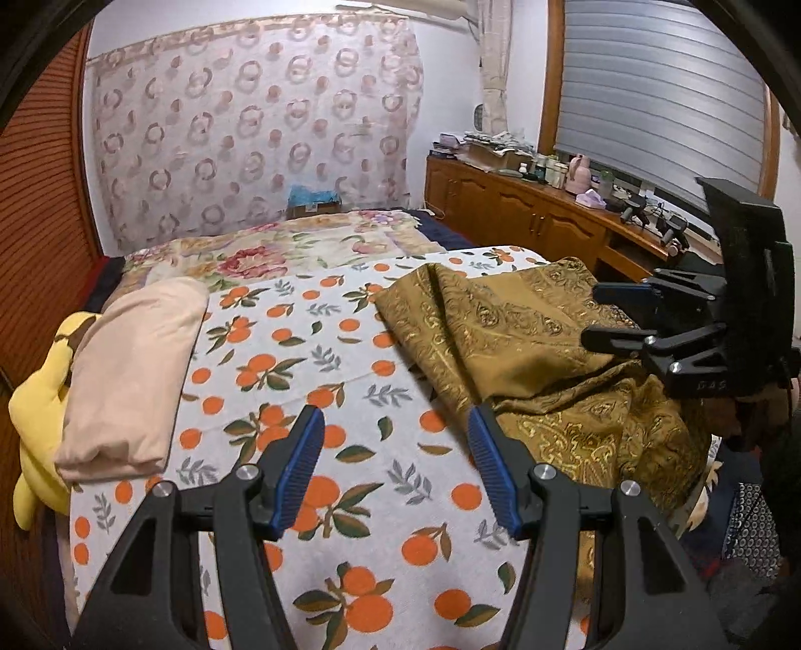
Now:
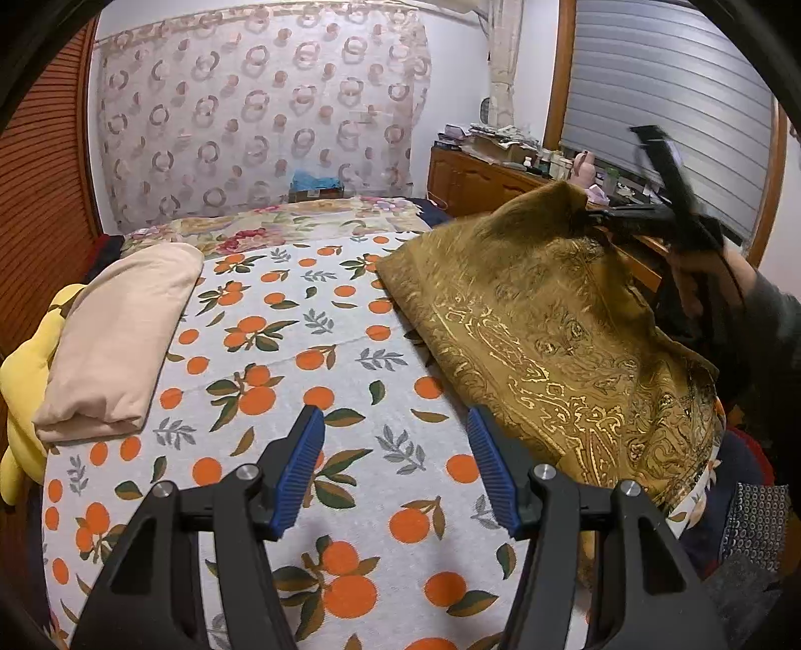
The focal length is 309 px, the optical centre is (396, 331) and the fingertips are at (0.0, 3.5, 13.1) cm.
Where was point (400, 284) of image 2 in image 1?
[398, 322]
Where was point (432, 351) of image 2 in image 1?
[435, 387]
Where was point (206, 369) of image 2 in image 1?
[221, 409]
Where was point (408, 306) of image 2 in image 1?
[409, 344]
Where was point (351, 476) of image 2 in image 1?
[365, 508]
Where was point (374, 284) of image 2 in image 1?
[376, 317]
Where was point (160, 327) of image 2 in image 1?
[173, 368]
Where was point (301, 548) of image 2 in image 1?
[323, 573]
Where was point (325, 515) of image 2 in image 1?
[343, 543]
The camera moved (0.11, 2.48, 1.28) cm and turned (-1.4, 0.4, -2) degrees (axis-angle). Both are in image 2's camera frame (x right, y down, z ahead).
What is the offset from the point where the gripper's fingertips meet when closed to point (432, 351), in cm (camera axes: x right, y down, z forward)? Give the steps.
Match in image 1: (435, 387)
Lens distortion: small
Without the rotation = (435, 387) rotated by (1.4, -0.4, 2) degrees = (431, 380)
Disparity in y = 380 - 351 = 29 px
Pixels from centre = 380 - 331 = 49 px
Depth = (focal length * move down - pixels from centre * move ahead) / disparity = (309 * 2.48 - 49 * 1.28) / 29 = (766.32 - 62.72) / 29 = 703.6 / 29 = 24.3 cm
Right of the camera = (x - centre x) * depth / focal length = (432 - 396) * 24.3 / 309 = 2.8 cm
Down from the camera = (y - centre y) * depth / focal length = (351 - 331) * 24.3 / 309 = 1.6 cm
From the fingertips = (right, down, depth) - fingertips = (2.8, 1.6, 24.3) - (0.0, 3.5, 13.1) = (2.8, -1.9, 11.2) cm
Between the fingers? no
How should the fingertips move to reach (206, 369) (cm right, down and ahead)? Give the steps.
Match in image 1: (221, 409)
Lens distortion: too large to triangulate
Estimated depth: about 21.1 cm
Right of the camera: about -15.2 cm
Down from the camera: about 3.0 cm
From the fingertips = (right, down, depth) - fingertips = (-15.2, 3.0, 21.1) - (0.0, 3.5, 13.1) = (-15.2, -0.5, 8.0) cm
Between the fingers? no
